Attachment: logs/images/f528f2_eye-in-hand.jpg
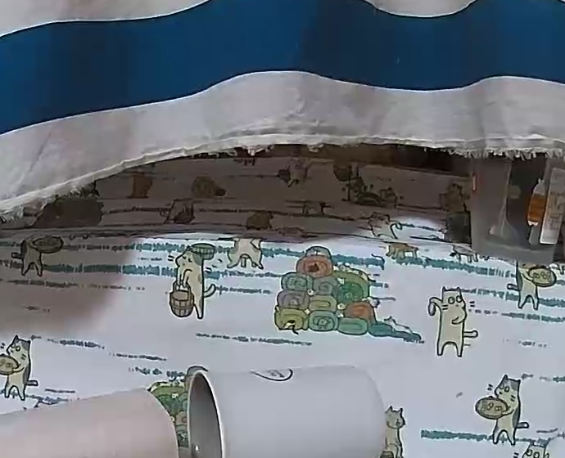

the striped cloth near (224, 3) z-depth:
307 mm
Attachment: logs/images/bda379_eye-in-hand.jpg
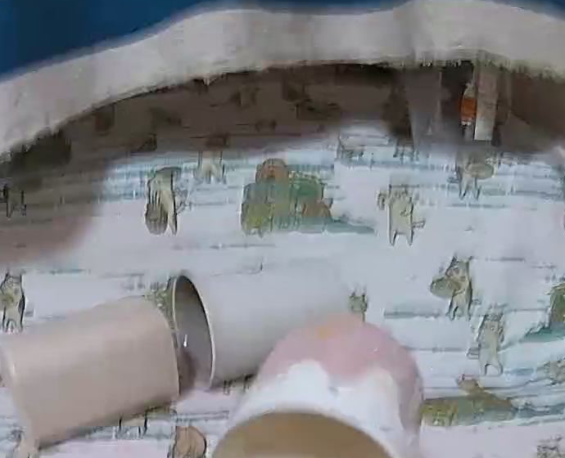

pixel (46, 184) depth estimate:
399 mm
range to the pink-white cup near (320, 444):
179 mm
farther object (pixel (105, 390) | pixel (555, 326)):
Pixel (555, 326)
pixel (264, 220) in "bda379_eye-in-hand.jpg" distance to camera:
415 mm
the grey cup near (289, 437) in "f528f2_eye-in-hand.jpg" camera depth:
263 mm
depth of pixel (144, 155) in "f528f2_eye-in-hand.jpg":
339 mm
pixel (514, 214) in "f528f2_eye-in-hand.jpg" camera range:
358 mm
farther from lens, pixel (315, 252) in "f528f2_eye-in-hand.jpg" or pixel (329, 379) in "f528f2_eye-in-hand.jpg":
Pixel (315, 252) in "f528f2_eye-in-hand.jpg"
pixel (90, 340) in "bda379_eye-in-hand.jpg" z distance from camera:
274 mm
